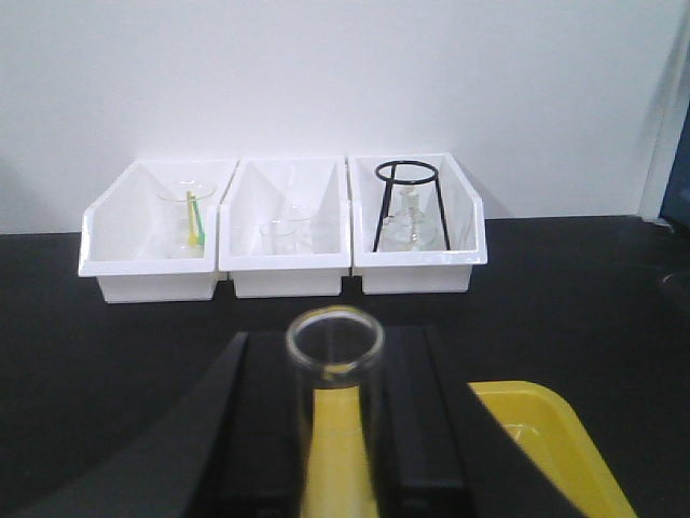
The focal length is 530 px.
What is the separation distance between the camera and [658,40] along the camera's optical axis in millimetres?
724

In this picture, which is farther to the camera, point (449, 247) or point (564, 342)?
point (449, 247)

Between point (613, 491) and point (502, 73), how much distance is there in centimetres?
54.7

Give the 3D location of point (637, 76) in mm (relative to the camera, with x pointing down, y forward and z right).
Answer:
(-226, 746, 420)

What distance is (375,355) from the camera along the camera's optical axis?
0.296 feet

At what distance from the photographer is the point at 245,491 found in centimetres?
7.3

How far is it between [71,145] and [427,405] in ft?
2.639

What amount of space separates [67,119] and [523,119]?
0.650m

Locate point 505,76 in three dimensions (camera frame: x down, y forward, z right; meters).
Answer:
(-0.224, 0.740, 0.234)

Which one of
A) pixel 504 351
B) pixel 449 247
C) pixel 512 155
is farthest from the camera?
pixel 512 155

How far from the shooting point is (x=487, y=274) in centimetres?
69.3

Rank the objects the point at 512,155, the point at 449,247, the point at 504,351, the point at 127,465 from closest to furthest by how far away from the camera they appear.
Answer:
the point at 127,465 → the point at 504,351 → the point at 449,247 → the point at 512,155

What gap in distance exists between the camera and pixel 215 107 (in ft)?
2.457

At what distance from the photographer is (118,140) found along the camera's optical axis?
0.767m

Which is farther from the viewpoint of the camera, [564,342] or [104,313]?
[104,313]

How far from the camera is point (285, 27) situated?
70.2cm

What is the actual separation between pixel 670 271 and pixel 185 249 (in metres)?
0.632

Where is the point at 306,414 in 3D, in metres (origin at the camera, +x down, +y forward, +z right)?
(0.030, 0.089, -0.005)

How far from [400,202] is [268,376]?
60.5cm

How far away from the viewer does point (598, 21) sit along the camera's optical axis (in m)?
0.710

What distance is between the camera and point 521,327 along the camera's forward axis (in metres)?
0.590

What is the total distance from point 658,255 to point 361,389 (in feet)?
2.557

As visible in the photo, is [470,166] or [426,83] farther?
[470,166]
